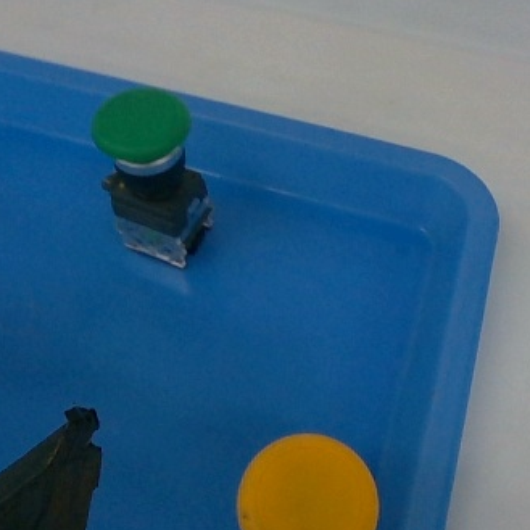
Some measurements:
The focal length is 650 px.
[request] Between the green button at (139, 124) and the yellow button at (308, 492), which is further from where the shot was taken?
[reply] green button
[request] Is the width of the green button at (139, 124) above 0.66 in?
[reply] yes
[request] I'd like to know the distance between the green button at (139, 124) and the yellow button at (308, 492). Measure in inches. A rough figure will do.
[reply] 6
